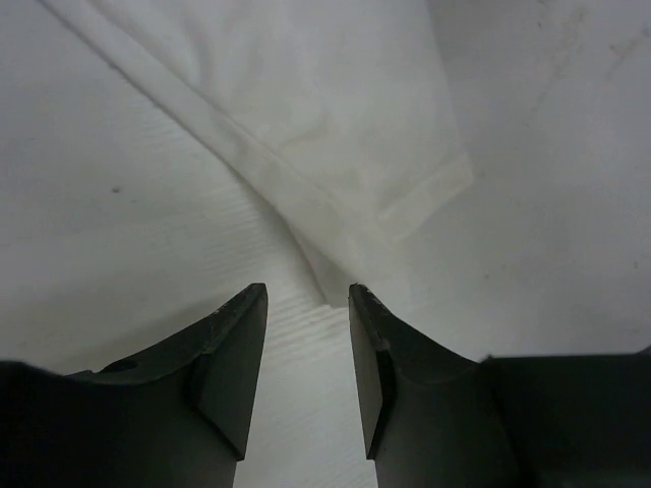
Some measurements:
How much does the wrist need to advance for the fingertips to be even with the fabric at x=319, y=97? 9.4 cm.
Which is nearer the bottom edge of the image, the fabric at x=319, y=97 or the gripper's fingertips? The gripper's fingertips.
